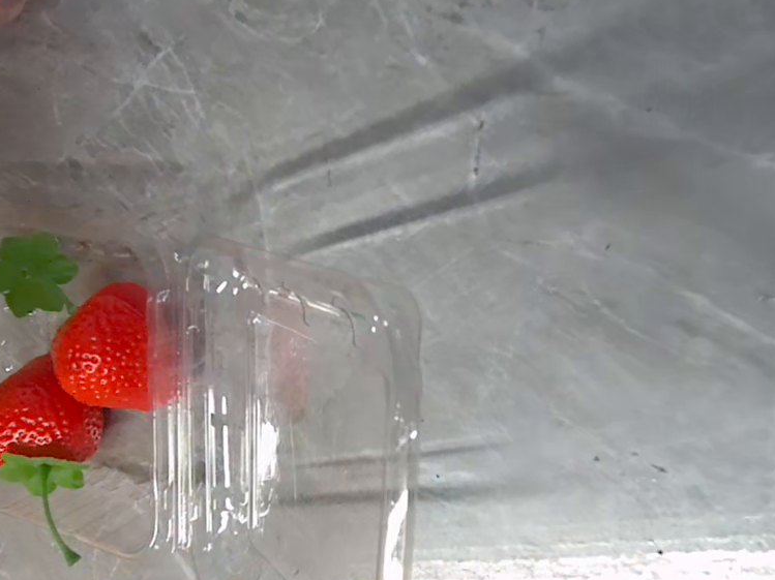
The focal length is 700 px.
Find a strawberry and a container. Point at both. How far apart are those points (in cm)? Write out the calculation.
Strawberry: at (37, 428), depth ≈ 23.3 cm
Container: at (259, 476), depth ≈ 23.5 cm
Offset in the image plane ≈ 7.5 cm
Depth offset = 23.5 - 23.3 = 0.2 cm
Total distance = sqrt(offset in the image plane^2 + depth offset^2) = sqrt(7.5^2 + 0.2^2) = 7.5 cm
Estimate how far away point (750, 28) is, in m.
0.153
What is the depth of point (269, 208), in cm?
21.4
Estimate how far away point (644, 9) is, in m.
0.161
